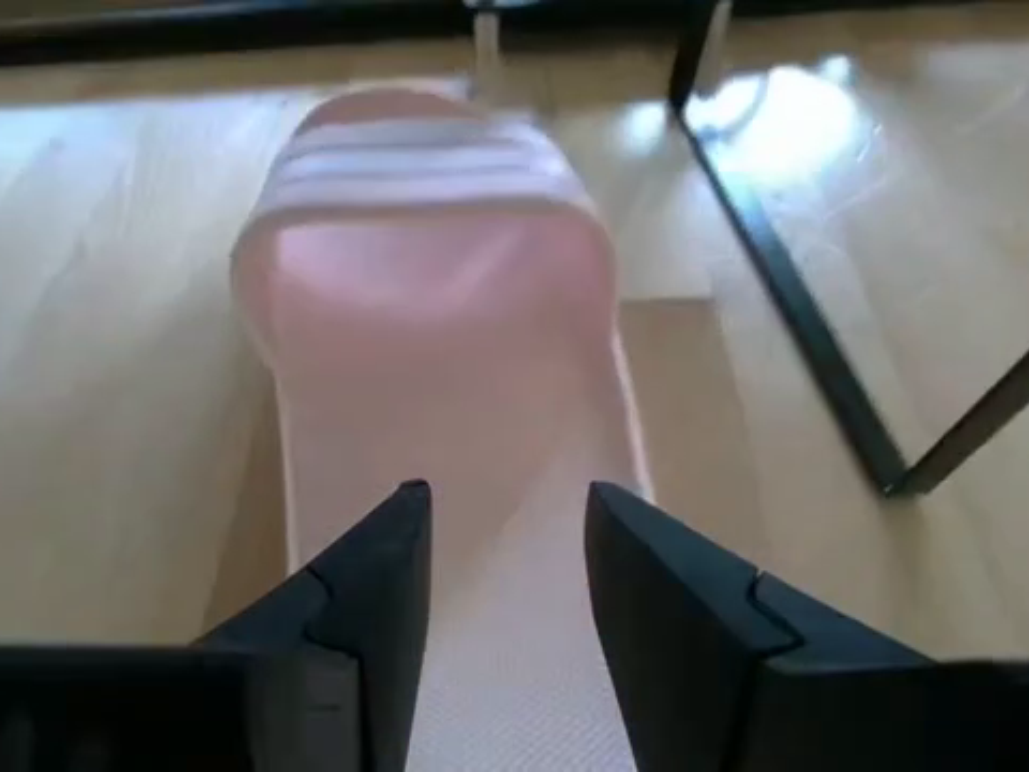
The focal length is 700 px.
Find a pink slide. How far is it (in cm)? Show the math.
Pixel: (470, 384)
Opposite edges: (286, 460), (630, 410)
Size in pixels = √((630 − 286)² + (460 − 410)²) = 348 px
Real size ≈ 9.7 cm
Distance from the camera = focal length × real size ÷ size in pixels = 700 × 9.7 ÷ 348 = 19.5 cm
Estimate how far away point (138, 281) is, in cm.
25.8
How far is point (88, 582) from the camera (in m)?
0.183
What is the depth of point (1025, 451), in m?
0.182
